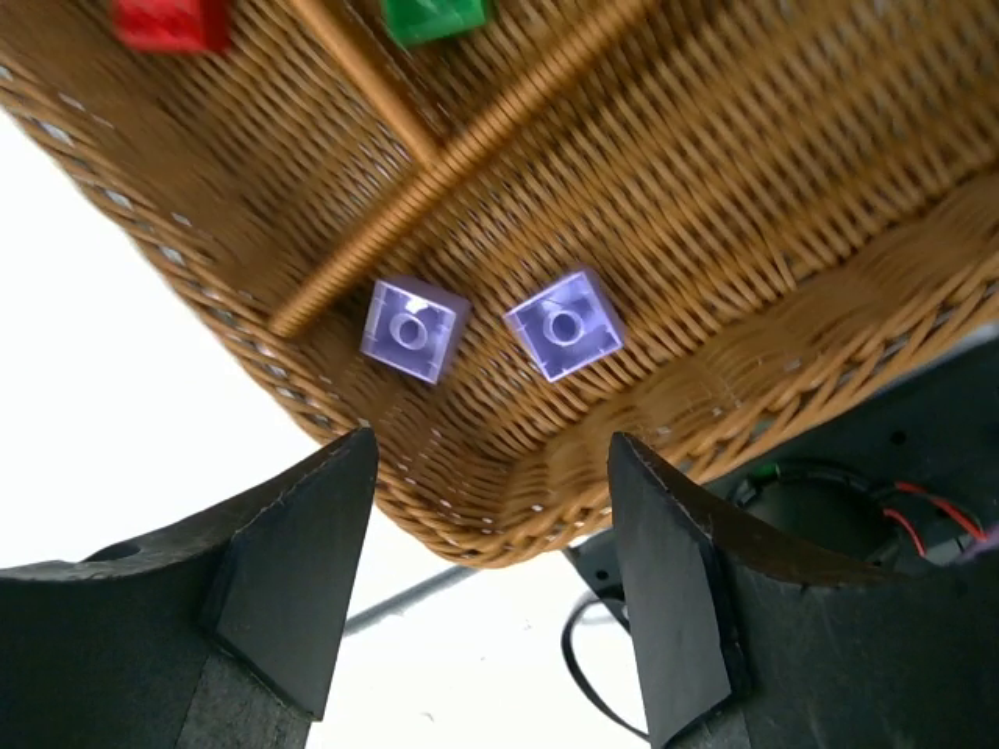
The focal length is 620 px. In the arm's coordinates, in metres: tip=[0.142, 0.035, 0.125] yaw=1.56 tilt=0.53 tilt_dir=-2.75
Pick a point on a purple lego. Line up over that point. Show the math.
Purple lego: pixel (567, 326)
Where the gripper would land: (549, 337)
Offset right in the picture: about 0.006 m
Offset up in the picture: about 0.003 m
Picture right, in the arm's axes = (cos(yaw), sin(yaw)) = (cos(1.56), sin(1.56)) = (0.011, 1.000)
Picture up, in the arm's axes = (-sin(yaw), cos(yaw)) = (-1.000, 0.011)
Move = offset right * picture right + offset up * picture up = 0.006 * (0.011, 1.000) + 0.003 * (-1.000, 0.011) = (-0.003, 0.006) m
New position = tip + move = (0.142, 0.035) + (-0.003, 0.006) = (0.139, 0.041) m
Distance to move = sqrt((-0.003)^2 + 0.006^2) = 0.007 m
Lined up already (within 0.02 m)? 0.007 < 0.02, so yes
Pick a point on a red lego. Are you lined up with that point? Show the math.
Red lego: pixel (147, 24)
Where the gripper would land: (549, 337)
Offset right in the picture: about -0.146 m
Offset up in the picture: about 0.105 m
Picture right, in the arm's axes = (cos(yaw), sin(yaw)) = (cos(1.56), sin(1.56)) = (0.011, 1.000)
Picture up, in the arm's axes = (-sin(yaw), cos(yaw)) = (-1.000, 0.011)
Move = offset right * picture right + offset up * picture up = -0.146 * (0.011, 1.000) + 0.105 * (-1.000, 0.011) = (-0.107, -0.145) m
New position = tip + move = (0.142, 0.035) + (-0.107, -0.145) = (0.035, -0.110) m
Distance to move = sqrt((-0.107)^2 + (-0.145)^2) = 0.180 m
Lined up (within 0.02 m)? 0.180 >= 0.02, so no
